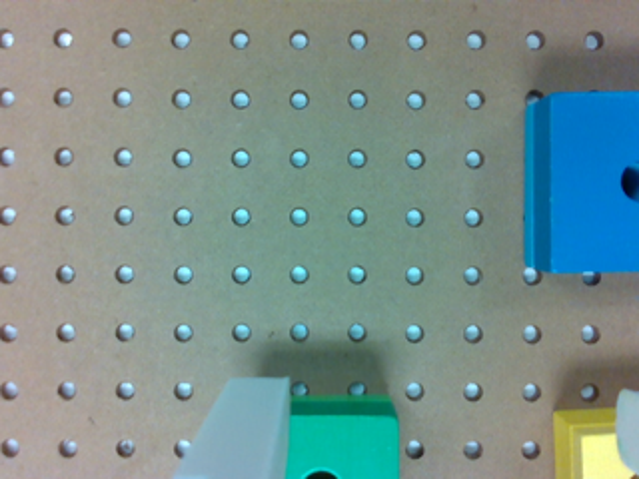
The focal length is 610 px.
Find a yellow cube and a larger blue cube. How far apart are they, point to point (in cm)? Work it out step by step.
Yellow cube: pixel (588, 444), depth ≈ 3.0 cm
Larger blue cube: pixel (584, 180), depth ≈ 23.4 cm
Offset across the image ≈ 9.3 cm
Depth offset = 23.4 - 3.0 = 20.4 cm
Distance = √(offset across the image² + depth offset²) = √(9.3² + 20.4²) = 22.4 cm
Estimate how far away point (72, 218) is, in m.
0.262
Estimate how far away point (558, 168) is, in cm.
23.5
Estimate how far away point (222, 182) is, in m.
0.260
